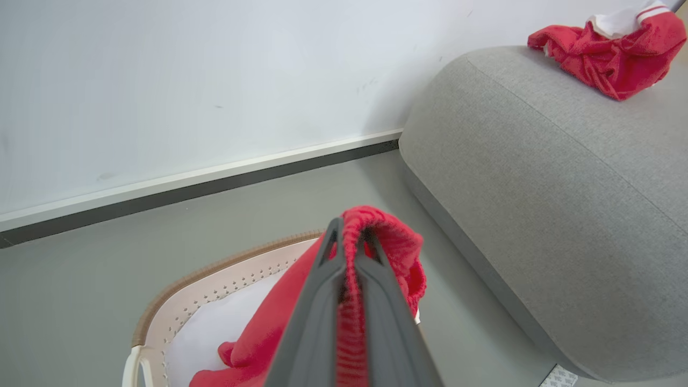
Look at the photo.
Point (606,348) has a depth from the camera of 0.324 m.
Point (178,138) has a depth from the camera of 0.439 m.
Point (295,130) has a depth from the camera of 0.547 m.
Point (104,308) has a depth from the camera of 0.392 m.
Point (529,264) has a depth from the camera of 0.388 m.
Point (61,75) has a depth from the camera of 0.303 m.
